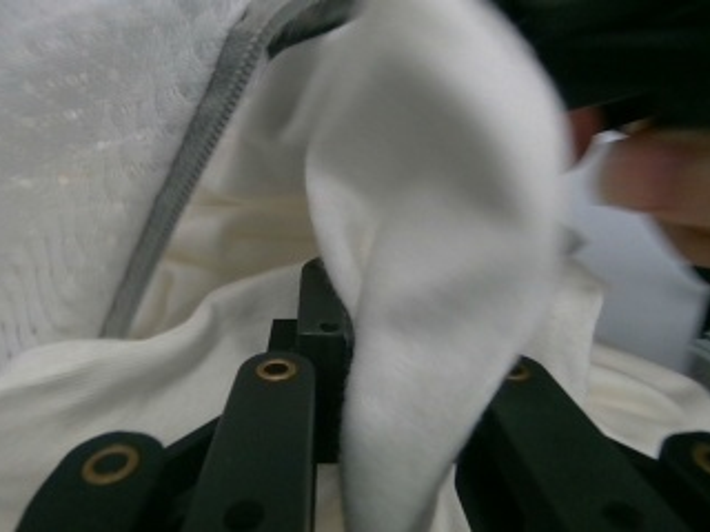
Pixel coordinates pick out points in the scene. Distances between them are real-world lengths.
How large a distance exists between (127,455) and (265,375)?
0.022 metres

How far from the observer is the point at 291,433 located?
6.2 cm

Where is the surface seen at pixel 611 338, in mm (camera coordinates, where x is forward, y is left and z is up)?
(222, -113, -32)

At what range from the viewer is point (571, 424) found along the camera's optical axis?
0.065 meters

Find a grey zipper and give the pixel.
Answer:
[189, 180]

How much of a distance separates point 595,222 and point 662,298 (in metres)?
0.049

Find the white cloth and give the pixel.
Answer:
(433, 222)

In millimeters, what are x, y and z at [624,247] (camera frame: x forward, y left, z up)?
(257, -137, 10)

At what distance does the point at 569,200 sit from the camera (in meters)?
0.272

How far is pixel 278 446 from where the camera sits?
0.060m

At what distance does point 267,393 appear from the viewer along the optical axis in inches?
2.68

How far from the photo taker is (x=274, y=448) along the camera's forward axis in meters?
0.060

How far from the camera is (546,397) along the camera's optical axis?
2.75 inches

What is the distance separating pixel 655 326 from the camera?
0.229 meters
